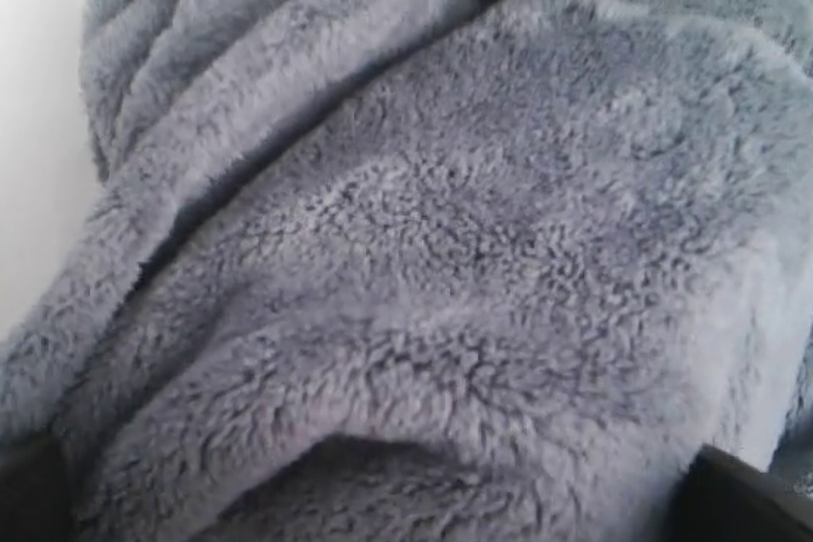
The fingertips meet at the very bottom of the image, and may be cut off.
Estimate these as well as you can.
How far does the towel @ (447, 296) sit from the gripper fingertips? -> Around 1.6in
